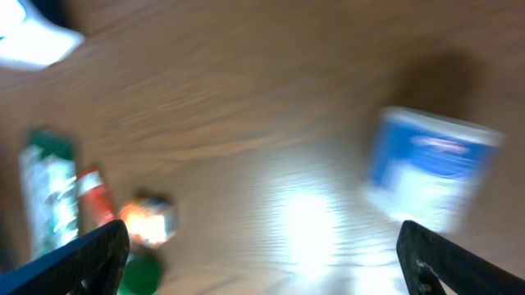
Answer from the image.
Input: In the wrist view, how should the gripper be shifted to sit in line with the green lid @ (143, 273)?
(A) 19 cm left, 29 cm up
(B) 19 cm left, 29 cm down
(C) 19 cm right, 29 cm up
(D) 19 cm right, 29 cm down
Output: (B)
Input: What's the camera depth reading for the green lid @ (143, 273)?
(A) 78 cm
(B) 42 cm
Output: (B)
